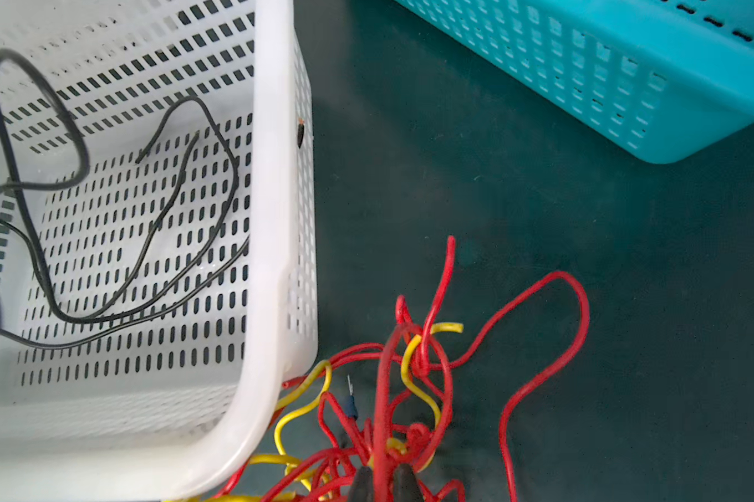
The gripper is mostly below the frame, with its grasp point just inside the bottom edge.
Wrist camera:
Distance from the claw tips to the blue basket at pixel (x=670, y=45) is estimated at 144mm.
